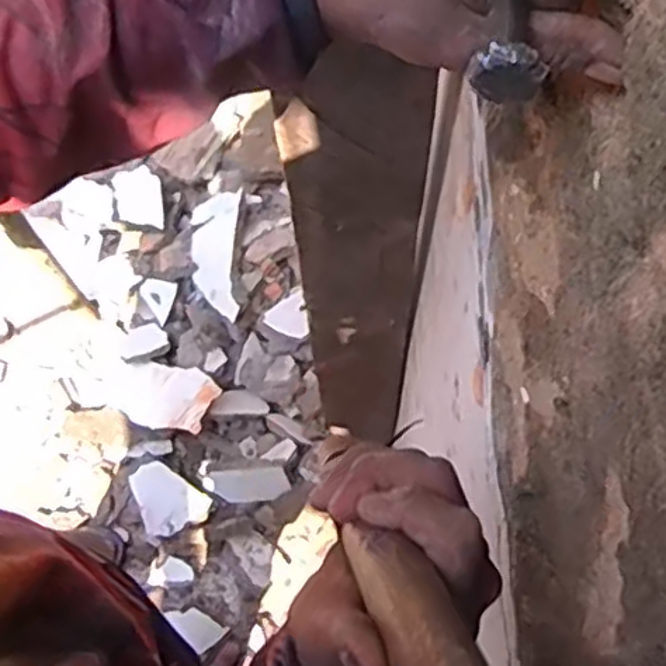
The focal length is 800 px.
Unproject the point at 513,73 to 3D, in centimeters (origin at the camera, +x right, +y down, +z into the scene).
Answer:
(5.8, -8.3, 25.9)

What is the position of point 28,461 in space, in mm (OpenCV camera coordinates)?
(-552, 233, 1436)

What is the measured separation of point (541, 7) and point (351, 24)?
0.231 ft

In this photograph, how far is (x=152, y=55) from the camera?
1.045 ft

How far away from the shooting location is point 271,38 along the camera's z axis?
0.311m

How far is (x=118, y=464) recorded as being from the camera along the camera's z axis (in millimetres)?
1413

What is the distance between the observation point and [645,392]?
0.277 m

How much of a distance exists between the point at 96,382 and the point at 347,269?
84.5 centimetres

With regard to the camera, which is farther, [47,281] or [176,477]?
[47,281]

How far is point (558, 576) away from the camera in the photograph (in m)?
0.395

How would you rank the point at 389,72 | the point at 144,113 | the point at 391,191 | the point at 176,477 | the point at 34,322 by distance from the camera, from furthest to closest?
1. the point at 34,322
2. the point at 176,477
3. the point at 391,191
4. the point at 389,72
5. the point at 144,113

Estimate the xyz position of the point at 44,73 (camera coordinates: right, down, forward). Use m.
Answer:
(-0.111, -0.100, 0.308)

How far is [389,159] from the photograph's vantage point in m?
0.624

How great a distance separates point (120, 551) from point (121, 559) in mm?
15

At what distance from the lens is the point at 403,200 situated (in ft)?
2.215

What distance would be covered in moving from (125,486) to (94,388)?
0.197 metres

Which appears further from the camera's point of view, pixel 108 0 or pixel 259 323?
pixel 259 323

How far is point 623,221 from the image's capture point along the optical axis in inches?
11.52

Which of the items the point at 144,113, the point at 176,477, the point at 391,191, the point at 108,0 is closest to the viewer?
the point at 108,0

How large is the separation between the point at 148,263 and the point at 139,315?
102 mm

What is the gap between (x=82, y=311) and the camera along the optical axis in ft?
4.926

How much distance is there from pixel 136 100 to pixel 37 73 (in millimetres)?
43

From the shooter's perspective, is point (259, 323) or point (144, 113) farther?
point (259, 323)
